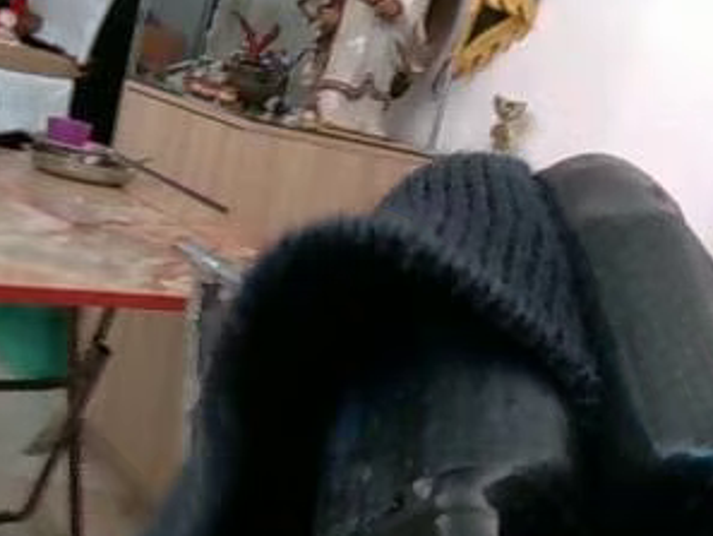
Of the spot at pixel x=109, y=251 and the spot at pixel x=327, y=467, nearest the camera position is the spot at pixel x=327, y=467.
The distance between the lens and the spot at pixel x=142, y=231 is 1498 mm.
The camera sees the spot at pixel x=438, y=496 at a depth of 73 mm.
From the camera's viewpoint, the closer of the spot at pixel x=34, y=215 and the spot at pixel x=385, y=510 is the spot at pixel x=385, y=510.
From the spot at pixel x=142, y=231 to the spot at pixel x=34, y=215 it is 155 mm.
